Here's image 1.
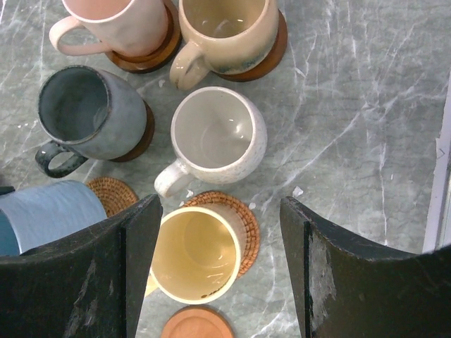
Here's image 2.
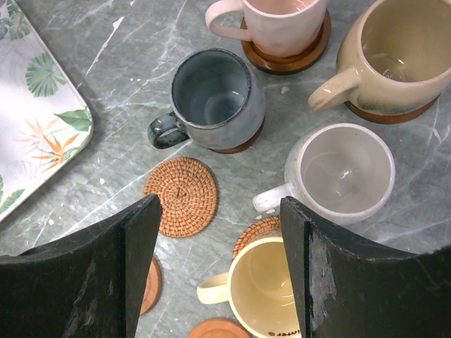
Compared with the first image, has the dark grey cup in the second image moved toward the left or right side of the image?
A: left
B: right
B
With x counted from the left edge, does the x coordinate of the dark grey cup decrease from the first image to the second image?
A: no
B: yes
A
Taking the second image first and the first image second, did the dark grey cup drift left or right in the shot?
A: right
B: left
B
